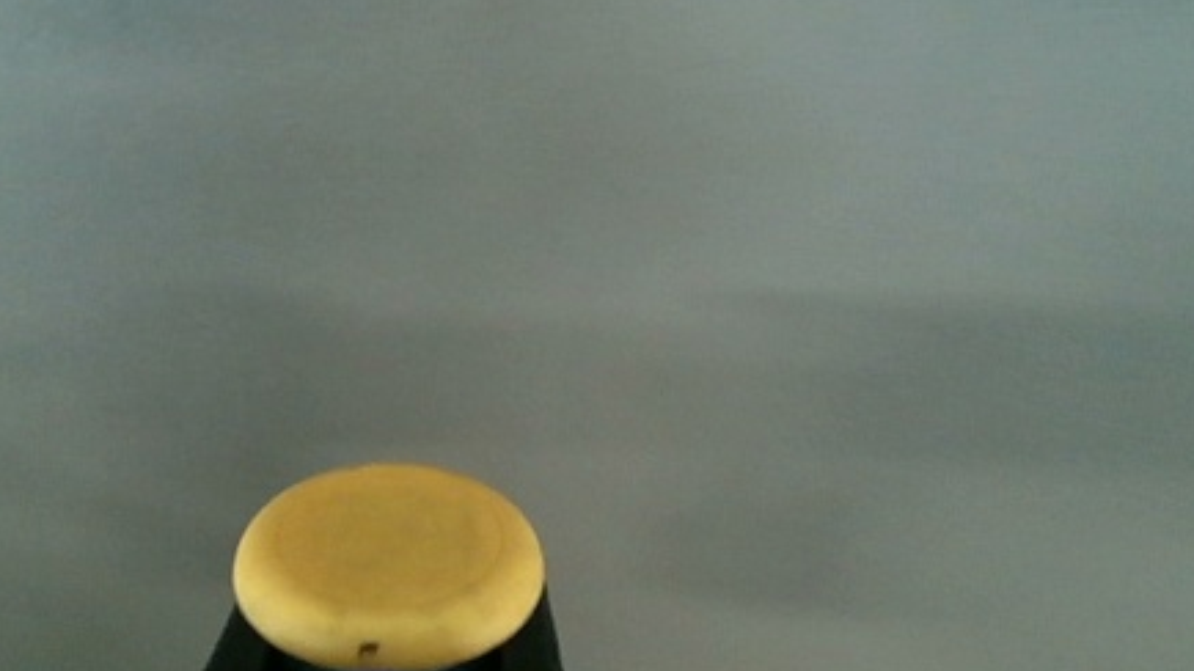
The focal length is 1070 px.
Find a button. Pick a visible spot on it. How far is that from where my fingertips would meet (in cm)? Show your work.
Where the fingertips would meet: pixel (396, 633), depth ≈ 16.4 cm
Button: pixel (389, 573), depth ≈ 13.2 cm
Forward = object depth - fingertip depth = 13.2 - 16.4 = -3.2 cm
Right of the fingertips ≈ 0.1 cm
Down from the fingertips ≈ -1.9 cm
Straight-line distance = sqrt(forward^2 + right^2 + down^2) = sqrt((-3.2)^2 + 0.1^2 + (-1.9)^2) = 3.7 cm
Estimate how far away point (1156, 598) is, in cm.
24.1
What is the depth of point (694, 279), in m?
0.235
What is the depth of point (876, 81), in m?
0.215
